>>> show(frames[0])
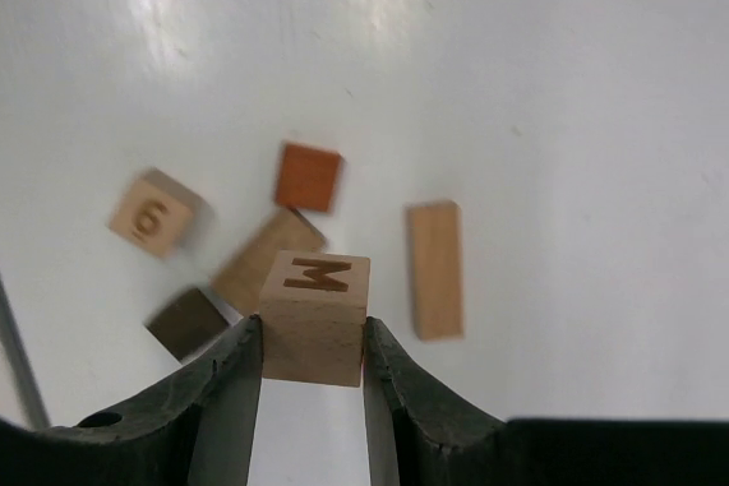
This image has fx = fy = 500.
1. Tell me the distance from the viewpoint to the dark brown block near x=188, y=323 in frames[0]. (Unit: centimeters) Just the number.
26.2
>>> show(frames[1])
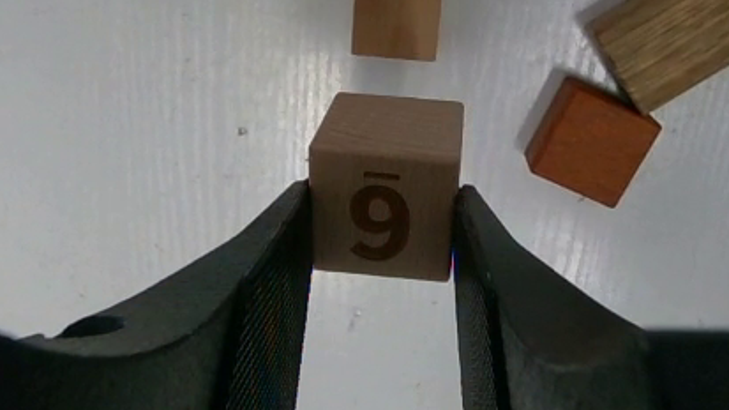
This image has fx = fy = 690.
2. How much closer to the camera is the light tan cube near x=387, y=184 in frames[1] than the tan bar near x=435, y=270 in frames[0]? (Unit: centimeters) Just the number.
12.7
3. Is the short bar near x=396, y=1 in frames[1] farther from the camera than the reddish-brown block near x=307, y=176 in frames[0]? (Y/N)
N
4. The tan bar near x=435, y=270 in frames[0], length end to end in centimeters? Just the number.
7.6
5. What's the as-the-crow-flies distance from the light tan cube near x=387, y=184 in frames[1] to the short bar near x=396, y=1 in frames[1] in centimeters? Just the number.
7.4
